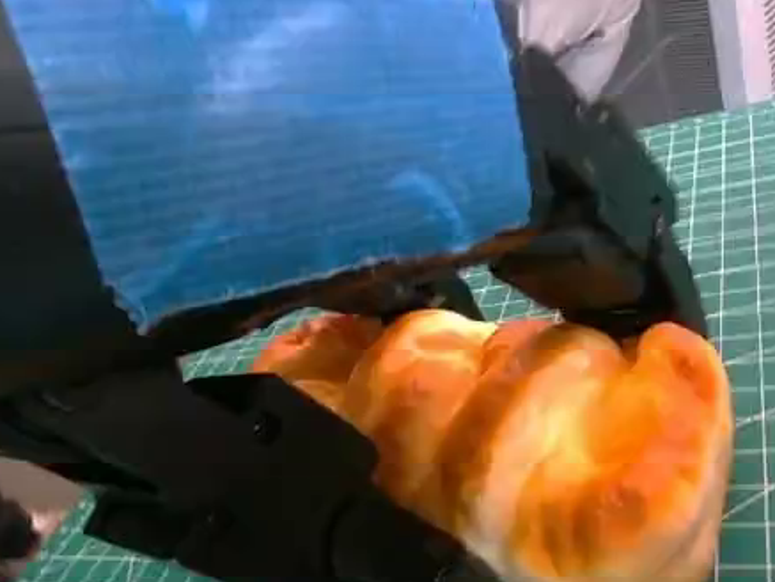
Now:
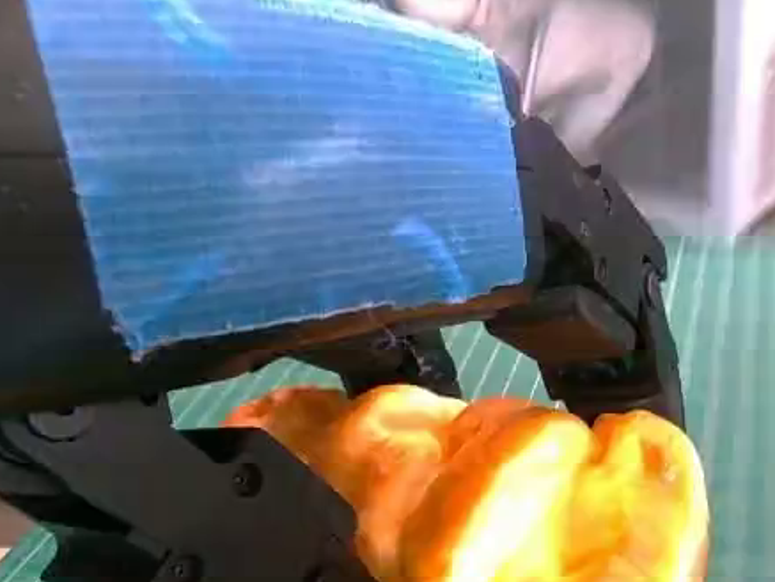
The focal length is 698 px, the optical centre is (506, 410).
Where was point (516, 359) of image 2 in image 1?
hidden
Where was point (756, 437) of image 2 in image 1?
out of view
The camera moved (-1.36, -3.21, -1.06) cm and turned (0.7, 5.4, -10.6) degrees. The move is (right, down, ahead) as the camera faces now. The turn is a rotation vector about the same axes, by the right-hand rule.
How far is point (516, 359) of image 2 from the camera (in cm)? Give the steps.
Same point in image 1: hidden, so can't triangulate
Depth by eye ≈ 25.7 cm
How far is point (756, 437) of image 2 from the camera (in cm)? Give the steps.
Same point in image 1: out of view, so can't triangulate
Depth by eye ≈ 21.4 cm
